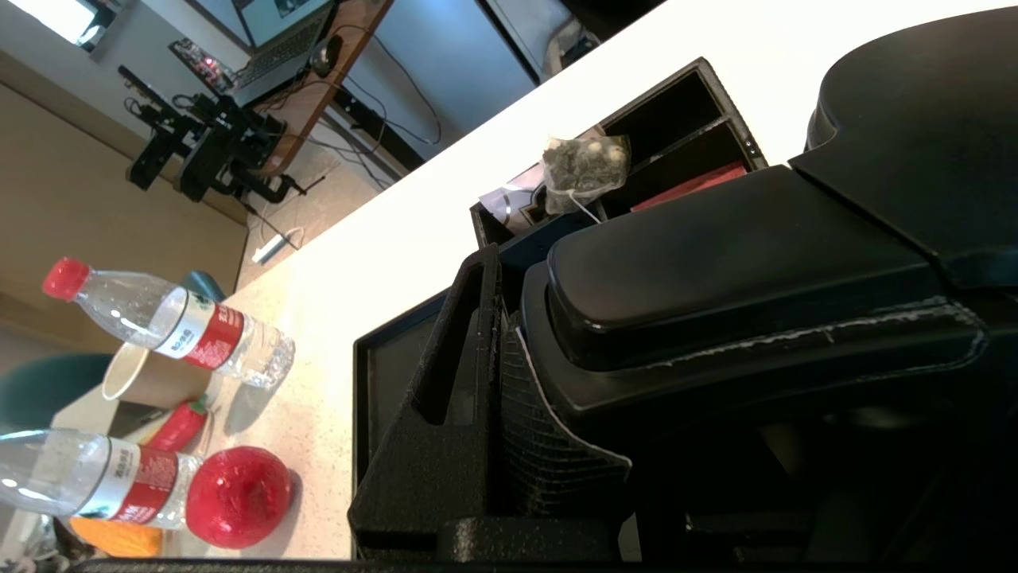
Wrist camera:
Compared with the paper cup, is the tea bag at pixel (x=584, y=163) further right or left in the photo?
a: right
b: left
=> a
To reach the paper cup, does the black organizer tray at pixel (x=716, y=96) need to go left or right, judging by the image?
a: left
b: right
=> a
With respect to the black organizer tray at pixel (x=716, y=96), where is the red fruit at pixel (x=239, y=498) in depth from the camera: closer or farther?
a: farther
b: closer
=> a
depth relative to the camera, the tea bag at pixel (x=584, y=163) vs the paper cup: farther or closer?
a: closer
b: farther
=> a
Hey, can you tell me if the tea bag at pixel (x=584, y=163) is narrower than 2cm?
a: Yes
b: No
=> b
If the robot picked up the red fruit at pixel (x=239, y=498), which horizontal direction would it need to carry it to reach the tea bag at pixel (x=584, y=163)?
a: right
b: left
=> a
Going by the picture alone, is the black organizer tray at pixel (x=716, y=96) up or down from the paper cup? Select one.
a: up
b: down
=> a
